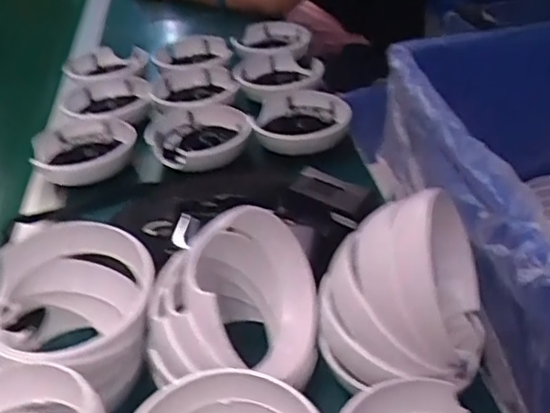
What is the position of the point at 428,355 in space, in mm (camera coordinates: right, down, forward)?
(96, 94, 368)

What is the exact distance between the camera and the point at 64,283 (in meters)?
0.46

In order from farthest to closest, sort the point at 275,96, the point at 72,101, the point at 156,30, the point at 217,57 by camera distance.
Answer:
the point at 156,30 → the point at 217,57 → the point at 72,101 → the point at 275,96

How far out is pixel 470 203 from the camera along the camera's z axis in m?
0.44

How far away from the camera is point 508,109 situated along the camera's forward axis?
2.341 feet

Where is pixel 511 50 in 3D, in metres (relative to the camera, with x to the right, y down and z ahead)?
(0.264, -0.174, 0.653)

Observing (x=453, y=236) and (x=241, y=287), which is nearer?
(x=453, y=236)

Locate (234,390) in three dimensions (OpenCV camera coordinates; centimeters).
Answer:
(-2.4, 10.8, 34.5)

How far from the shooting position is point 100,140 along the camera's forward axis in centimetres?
71.7

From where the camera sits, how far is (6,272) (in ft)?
1.42

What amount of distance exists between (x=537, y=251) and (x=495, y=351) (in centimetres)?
11.4

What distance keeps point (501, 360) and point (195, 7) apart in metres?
0.96

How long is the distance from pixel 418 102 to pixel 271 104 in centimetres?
26.3

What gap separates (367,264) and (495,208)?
101 mm

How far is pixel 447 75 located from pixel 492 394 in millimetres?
349

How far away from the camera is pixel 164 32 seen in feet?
4.39

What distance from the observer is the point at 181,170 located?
0.67 meters

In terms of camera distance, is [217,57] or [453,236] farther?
[217,57]

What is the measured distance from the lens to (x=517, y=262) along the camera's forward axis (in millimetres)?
367

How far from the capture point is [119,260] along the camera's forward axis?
45.3cm

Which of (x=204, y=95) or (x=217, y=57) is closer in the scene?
(x=204, y=95)

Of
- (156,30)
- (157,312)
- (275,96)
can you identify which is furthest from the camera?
(156,30)

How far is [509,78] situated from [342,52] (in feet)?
2.19
